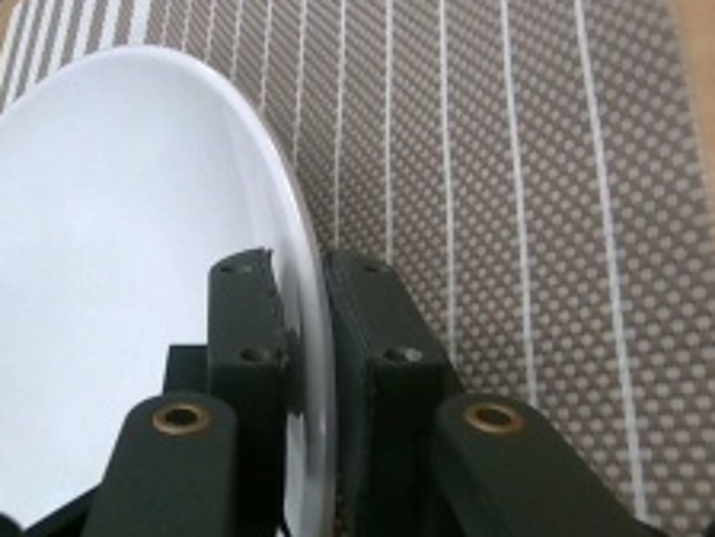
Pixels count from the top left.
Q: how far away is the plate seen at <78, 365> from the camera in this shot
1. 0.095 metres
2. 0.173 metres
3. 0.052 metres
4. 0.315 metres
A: 2. 0.173 metres
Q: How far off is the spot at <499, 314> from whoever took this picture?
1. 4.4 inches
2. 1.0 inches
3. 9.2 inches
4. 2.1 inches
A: 1. 4.4 inches
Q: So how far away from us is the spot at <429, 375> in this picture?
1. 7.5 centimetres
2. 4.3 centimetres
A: 1. 7.5 centimetres
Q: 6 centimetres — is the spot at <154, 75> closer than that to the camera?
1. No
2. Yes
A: 1. No
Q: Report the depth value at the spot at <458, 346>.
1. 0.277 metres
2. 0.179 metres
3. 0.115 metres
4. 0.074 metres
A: 3. 0.115 metres
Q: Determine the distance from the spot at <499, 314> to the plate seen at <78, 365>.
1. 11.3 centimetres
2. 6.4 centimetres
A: 1. 11.3 centimetres
